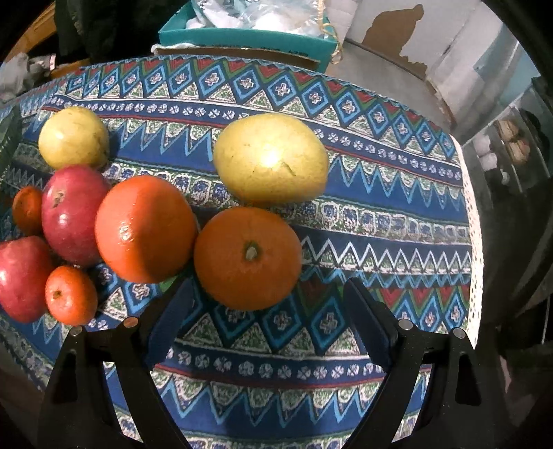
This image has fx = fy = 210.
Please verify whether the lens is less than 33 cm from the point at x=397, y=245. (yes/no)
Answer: yes
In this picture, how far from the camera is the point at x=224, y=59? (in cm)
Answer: 18.0 cm
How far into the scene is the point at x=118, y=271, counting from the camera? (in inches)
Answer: 3.9 in
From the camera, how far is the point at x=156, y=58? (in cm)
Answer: 17.4 cm
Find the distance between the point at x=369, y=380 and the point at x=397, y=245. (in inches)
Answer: 4.8 in
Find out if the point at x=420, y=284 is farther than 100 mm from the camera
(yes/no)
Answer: yes
